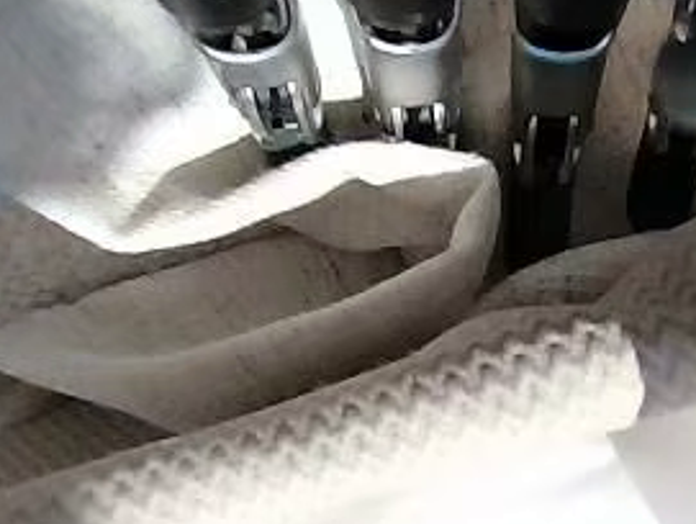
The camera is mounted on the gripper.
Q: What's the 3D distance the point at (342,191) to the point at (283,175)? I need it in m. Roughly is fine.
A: I'd say 0.01 meters.
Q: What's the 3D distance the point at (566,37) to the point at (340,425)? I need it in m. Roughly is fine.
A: I'd say 0.05 meters.
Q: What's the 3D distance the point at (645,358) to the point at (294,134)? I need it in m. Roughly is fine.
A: I'd say 0.06 meters.
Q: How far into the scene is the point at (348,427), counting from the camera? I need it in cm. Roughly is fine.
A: I'd say 8 centimeters.
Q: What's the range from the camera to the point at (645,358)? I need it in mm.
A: It's 74 millimeters away.
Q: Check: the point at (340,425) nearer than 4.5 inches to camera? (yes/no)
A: yes
